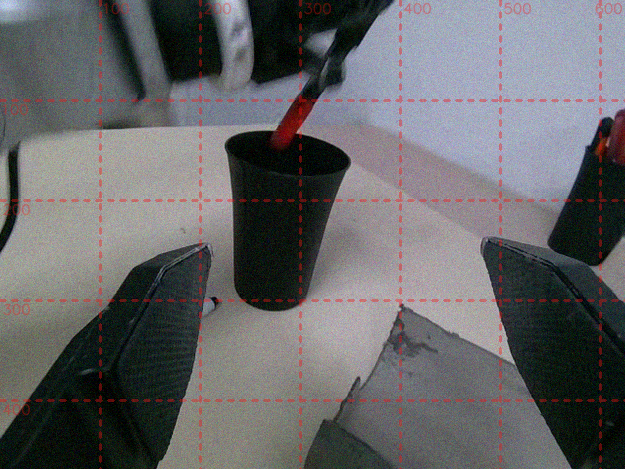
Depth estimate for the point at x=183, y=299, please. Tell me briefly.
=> 8.2 cm or so.
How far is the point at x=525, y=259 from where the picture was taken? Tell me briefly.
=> 8.2 cm or so.
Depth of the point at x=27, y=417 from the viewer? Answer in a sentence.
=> I'd say 5.1 cm.
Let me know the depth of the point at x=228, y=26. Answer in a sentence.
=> I'd say 13.9 cm.
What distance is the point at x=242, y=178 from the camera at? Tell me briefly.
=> 22.5 cm.
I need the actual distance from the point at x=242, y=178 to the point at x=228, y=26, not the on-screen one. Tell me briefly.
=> ~9.7 cm
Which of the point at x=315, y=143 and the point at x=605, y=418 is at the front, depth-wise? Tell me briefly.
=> The point at x=605, y=418, it seems.
